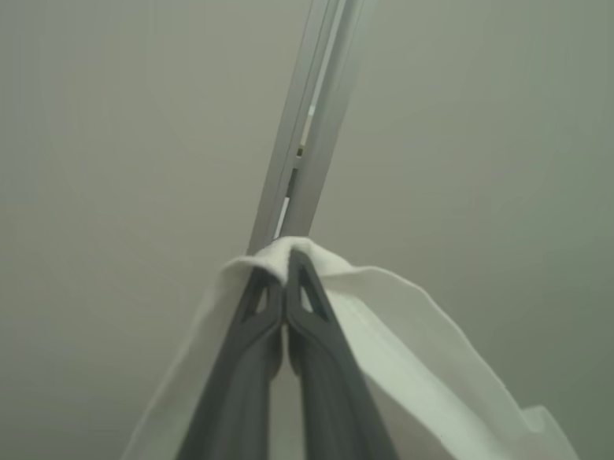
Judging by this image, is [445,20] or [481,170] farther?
[481,170]

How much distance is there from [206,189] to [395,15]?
303mm

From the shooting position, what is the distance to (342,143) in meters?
0.49

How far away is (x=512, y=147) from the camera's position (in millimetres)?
570

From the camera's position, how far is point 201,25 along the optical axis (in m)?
0.39

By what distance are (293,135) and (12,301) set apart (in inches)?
14.27

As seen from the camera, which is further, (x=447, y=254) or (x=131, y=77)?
(x=447, y=254)

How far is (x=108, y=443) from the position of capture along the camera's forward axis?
47.6 cm

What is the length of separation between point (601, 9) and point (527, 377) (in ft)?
2.02

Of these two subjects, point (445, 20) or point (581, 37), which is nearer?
point (445, 20)

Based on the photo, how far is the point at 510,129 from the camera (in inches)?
21.99

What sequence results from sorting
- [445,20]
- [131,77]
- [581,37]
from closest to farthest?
[131,77], [445,20], [581,37]

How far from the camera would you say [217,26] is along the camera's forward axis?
1.296 ft

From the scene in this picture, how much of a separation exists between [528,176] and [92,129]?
59.4 cm

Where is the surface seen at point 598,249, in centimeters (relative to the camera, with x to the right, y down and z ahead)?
(51.4, 3.5, 68.8)

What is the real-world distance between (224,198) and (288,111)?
0.415ft

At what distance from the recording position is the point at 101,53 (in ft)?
1.20

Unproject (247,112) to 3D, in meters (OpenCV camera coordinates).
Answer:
(-0.067, -0.132, 0.432)

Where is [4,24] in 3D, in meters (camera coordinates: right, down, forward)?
(-0.276, -0.188, 0.330)

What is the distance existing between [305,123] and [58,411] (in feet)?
1.50

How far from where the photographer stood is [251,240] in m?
0.48

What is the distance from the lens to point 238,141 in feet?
1.44

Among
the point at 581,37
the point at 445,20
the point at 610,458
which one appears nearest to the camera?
the point at 445,20
